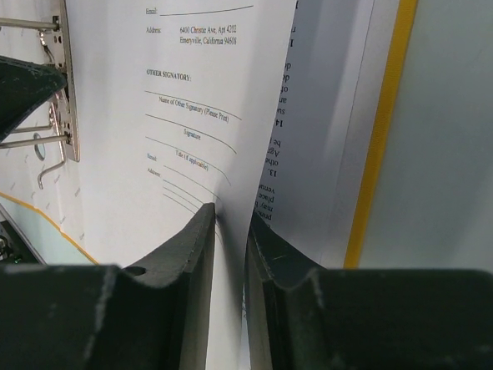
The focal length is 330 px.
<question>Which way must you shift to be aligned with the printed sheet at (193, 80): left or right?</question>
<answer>left</answer>
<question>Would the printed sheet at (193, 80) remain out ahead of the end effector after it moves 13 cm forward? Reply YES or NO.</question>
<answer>NO</answer>
